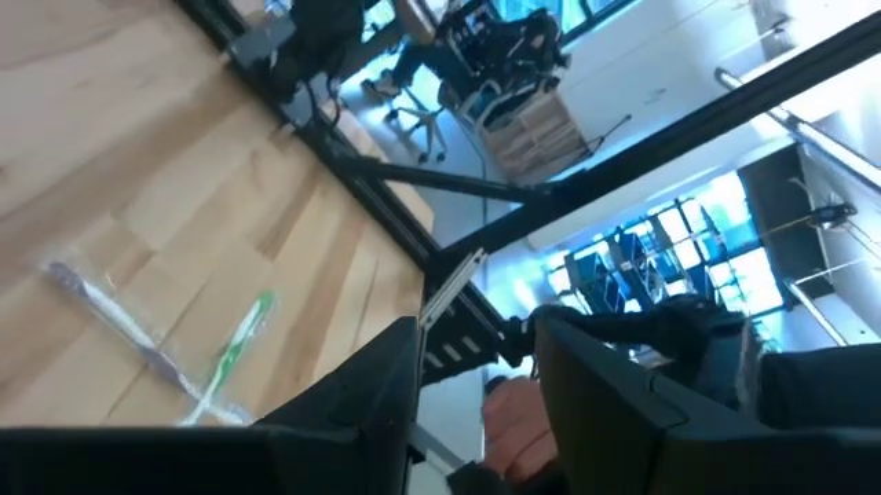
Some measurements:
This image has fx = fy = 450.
* **the toothbrush seen at (255, 318) forward distance from tips along the gripper's axis (centimetres):** 26.9
* **the toothbrush seen at (255, 318) left or right of hand:** left
